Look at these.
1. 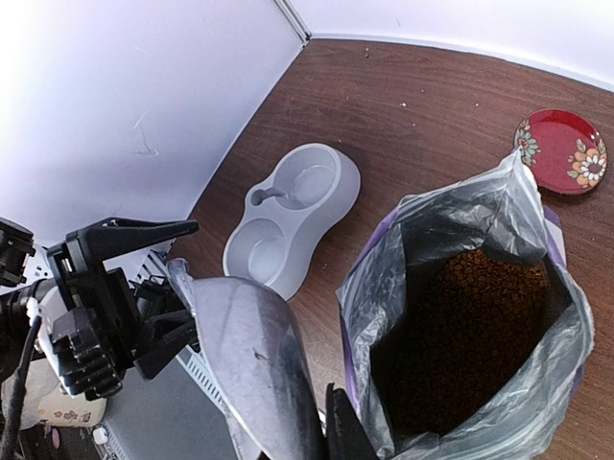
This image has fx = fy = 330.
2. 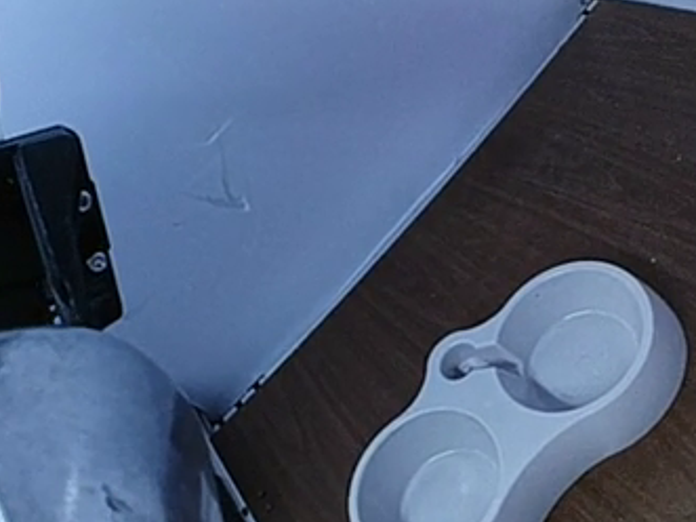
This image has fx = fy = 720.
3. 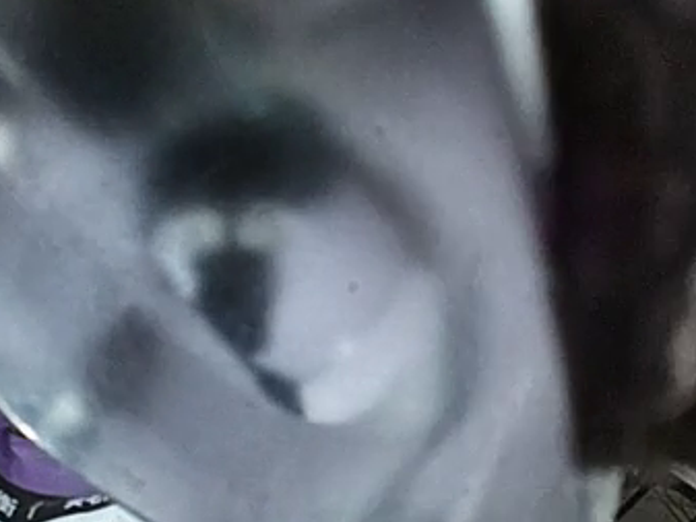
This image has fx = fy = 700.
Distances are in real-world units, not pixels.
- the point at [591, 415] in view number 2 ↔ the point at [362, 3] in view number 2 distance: 0.475 m
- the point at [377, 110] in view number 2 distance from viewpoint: 0.772 m
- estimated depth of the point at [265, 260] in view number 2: 0.772 m
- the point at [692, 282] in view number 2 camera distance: 0.538 m
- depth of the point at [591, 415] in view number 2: 0.476 m
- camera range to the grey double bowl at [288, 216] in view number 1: 0.528 m
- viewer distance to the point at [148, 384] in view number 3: 0.060 m
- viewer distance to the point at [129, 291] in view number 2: 0.712 m
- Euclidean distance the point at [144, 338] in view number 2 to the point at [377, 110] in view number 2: 0.353 m
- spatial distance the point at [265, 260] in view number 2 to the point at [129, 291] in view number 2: 0.152 m
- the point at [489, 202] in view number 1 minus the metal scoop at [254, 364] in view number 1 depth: 0.111 m
